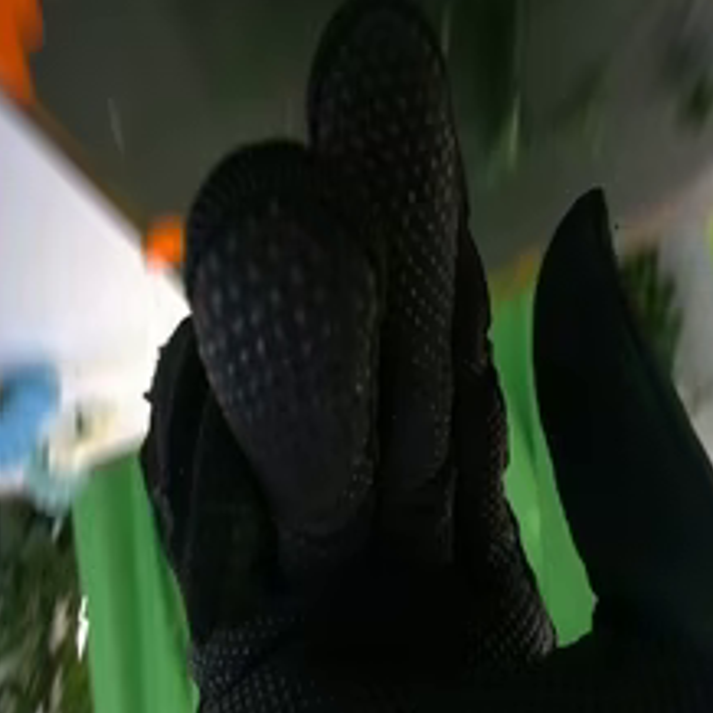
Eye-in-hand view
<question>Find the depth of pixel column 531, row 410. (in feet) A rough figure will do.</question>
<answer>Estimated at 4ft.</answer>
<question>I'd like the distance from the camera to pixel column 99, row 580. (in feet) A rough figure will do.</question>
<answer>Maybe 4ft.</answer>
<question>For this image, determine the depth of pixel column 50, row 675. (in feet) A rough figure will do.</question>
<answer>Pixel column 50, row 675 sits about 8ft away.</answer>
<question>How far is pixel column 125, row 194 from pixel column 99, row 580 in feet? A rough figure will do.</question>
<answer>It comes to 5ft.</answer>
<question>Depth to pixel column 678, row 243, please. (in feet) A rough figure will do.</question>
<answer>Looks like 7ft.</answer>
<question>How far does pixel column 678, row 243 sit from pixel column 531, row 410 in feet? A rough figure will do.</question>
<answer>My estimate is 6ft.</answer>
